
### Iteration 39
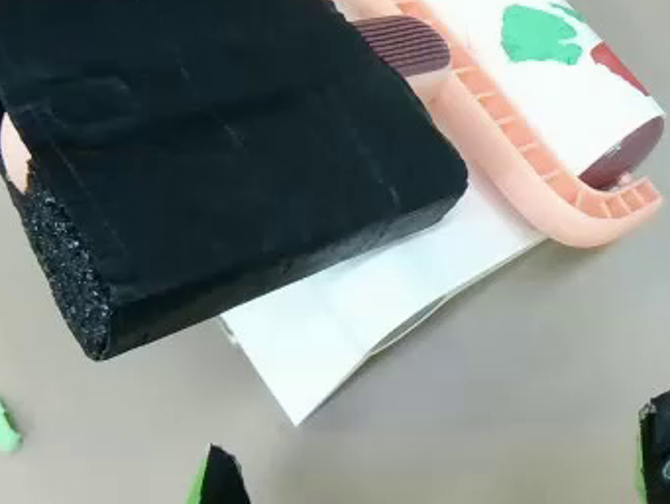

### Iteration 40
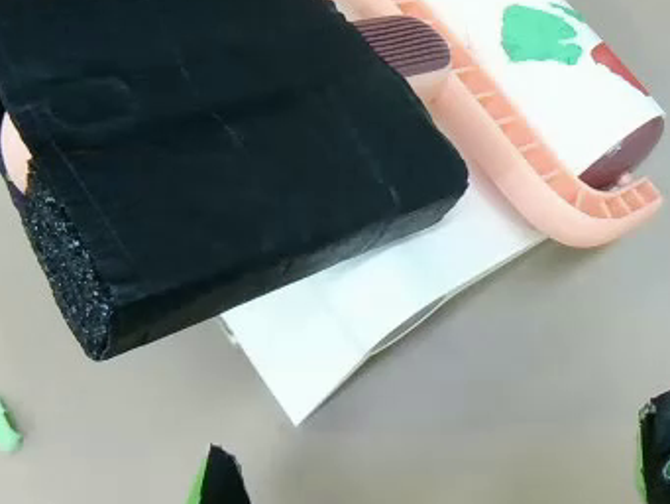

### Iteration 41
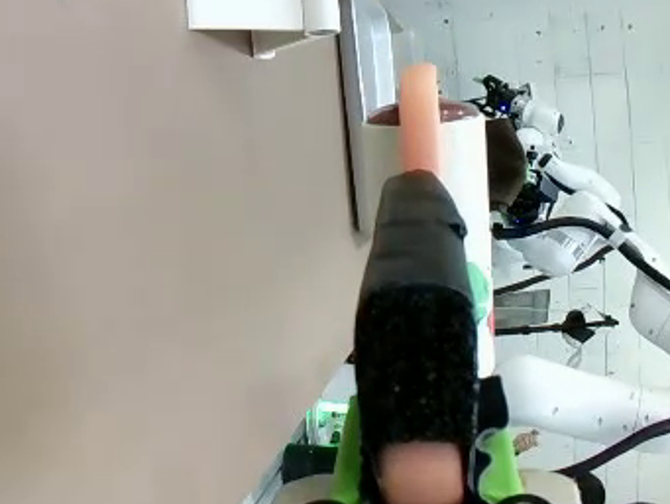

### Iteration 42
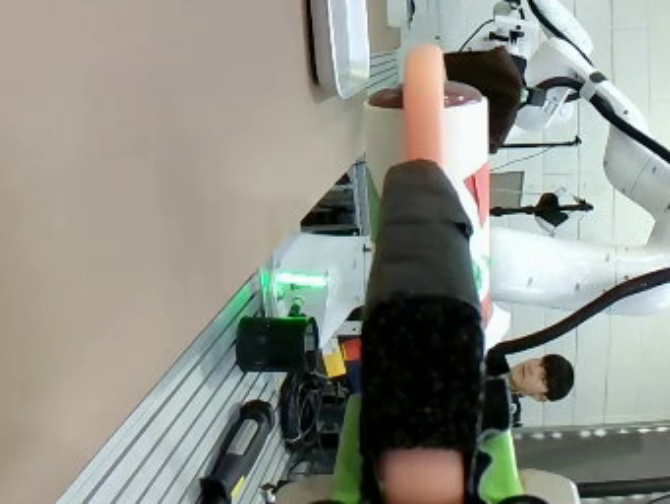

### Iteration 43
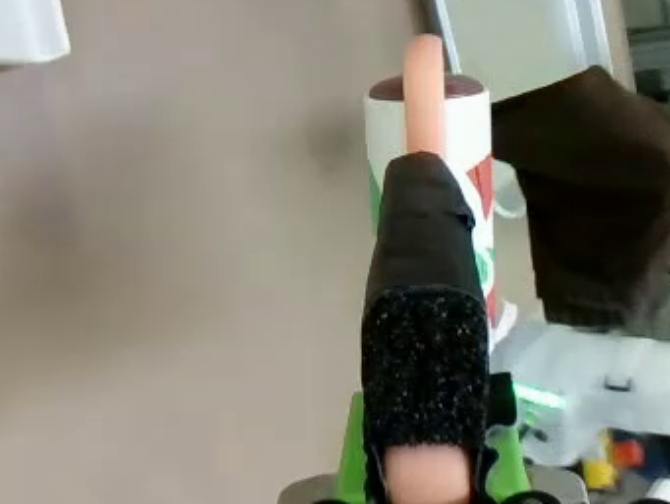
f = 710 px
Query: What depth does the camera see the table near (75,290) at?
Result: 37.6 centimetres
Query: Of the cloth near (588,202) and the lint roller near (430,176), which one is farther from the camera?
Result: the cloth
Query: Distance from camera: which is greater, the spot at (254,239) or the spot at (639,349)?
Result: the spot at (639,349)
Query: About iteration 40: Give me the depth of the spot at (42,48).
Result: 12.2 centimetres
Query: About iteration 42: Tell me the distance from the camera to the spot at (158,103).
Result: 43.6 centimetres
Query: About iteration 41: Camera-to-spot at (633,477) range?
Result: 399.9 centimetres
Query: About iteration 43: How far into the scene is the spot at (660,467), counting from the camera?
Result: 100.9 centimetres
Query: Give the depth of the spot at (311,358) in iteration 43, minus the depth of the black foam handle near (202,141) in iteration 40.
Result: 37.4 centimetres
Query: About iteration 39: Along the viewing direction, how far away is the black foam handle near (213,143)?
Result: 12.7 centimetres
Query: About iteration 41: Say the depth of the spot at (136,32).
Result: 38.5 centimetres
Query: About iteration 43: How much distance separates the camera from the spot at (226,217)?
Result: 44.6 centimetres
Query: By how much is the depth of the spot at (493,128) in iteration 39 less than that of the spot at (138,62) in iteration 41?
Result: 20.6 centimetres
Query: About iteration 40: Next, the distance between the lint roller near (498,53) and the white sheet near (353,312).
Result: 8.2 centimetres
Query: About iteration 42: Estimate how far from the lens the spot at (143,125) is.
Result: 42.1 centimetres
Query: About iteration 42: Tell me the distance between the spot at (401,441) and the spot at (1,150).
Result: 24.8 centimetres
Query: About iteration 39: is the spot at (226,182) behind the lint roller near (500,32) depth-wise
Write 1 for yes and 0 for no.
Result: 0
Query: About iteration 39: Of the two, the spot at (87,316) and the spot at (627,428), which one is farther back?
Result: the spot at (627,428)
